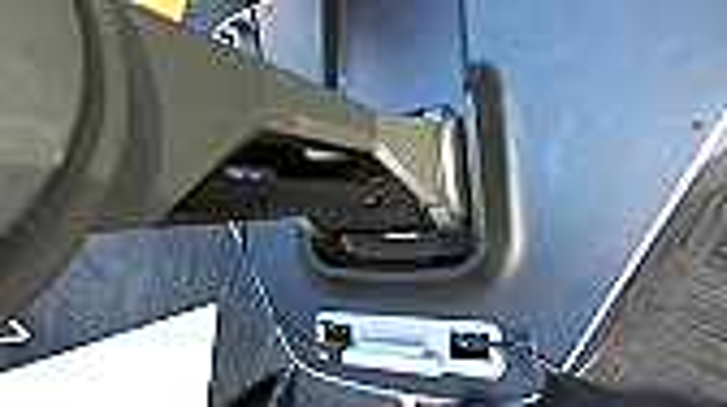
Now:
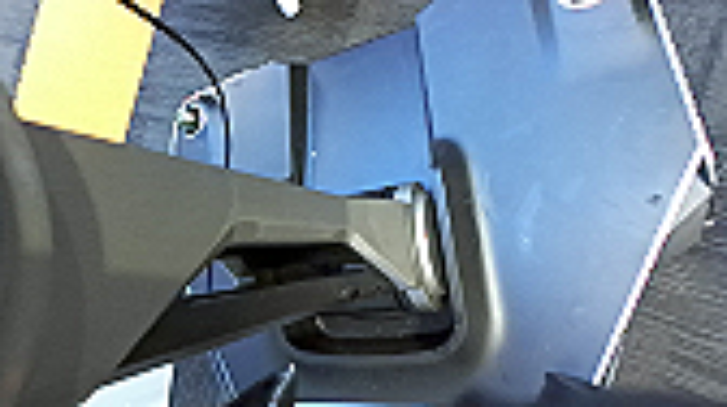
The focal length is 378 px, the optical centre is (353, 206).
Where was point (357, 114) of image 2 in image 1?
[390, 39]
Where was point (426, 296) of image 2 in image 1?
[447, 215]
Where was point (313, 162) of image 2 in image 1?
[344, 88]
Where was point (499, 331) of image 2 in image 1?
[519, 252]
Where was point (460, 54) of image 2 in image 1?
out of view
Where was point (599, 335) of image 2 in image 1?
[617, 259]
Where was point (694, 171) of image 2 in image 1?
out of view
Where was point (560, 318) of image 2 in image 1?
[580, 242]
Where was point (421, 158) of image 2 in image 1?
[454, 81]
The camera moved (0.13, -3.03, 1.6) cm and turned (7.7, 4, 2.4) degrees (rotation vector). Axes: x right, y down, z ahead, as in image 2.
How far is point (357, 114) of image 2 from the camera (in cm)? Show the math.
Match in image 1: (390, 39)
Lens distortion: small
Corrected for the turn = (390, 39) rotated by (-7.7, -4, -2.4) degrees = (357, 96)
Disparity in y = 96 - 114 = -18 px
Pixels from centre = 96 - 206 = -110 px
Depth = (focal length * move down - pixels from centre * move ahead) / disparity = (378 * (-3.03) - (-110) * 1.6) / (-18) = (-1145.34 - (-176)) / (-18) = -969.34 / (-18) = 53.9 cm
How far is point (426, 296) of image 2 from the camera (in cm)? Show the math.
Match in image 1: (447, 215)
Lens distortion: small
Corrected for the turn = (447, 215) rotated by (-7.7, -4, -2.4) degrees = (422, 262)
Disparity in y = 262 - 296 = -34 px
Pixels from centre = 262 - 206 = 56 px
Depth = (focal length * move down - pixels from centre * move ahead) / disparity = (378 * (-3.03) - 56 * 1.6) / (-34) = (-1145.34 - 89.6) / (-34) = -1234.94 / (-34) = 36.3 cm
